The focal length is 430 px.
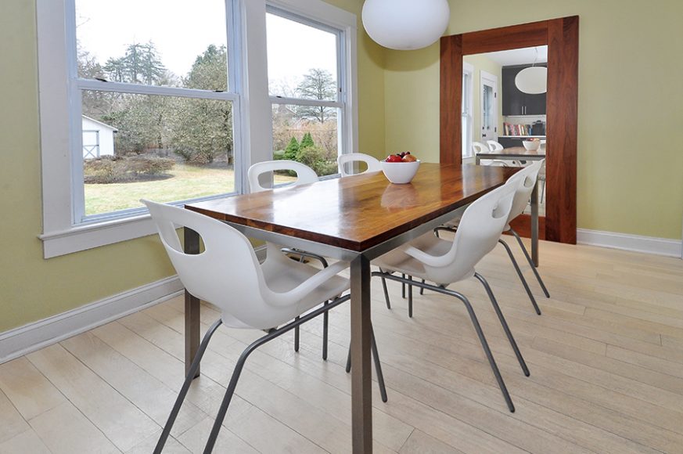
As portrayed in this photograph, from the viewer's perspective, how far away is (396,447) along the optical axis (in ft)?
4.51

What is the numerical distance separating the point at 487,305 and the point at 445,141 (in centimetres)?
235

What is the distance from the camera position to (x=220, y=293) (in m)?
1.17

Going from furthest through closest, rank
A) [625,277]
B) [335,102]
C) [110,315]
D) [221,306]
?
1. [335,102]
2. [625,277]
3. [110,315]
4. [221,306]

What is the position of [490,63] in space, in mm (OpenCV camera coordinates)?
(1386, -1521, 4023)

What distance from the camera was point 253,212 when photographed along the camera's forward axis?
148 centimetres

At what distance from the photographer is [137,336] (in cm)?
216

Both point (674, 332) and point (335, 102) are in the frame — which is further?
point (335, 102)

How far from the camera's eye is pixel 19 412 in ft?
5.16

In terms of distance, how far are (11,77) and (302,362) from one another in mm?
1801

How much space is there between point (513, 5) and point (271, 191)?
3207 millimetres

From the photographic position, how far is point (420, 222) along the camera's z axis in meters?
1.38

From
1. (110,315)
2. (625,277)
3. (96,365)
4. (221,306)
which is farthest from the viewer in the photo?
(625,277)

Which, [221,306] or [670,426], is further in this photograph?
[670,426]

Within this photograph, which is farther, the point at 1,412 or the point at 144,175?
the point at 144,175

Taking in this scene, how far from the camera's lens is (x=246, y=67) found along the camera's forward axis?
3.02 m

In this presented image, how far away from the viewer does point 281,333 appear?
4.04ft

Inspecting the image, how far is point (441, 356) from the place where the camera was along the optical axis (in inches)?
75.7

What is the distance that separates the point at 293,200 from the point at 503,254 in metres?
2.32

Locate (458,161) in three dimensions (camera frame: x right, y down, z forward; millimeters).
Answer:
(1191, -663, 4379)

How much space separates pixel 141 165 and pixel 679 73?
12.6 ft

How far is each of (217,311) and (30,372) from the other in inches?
35.5

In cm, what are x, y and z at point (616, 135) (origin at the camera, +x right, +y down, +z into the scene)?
(225, -75, 352)
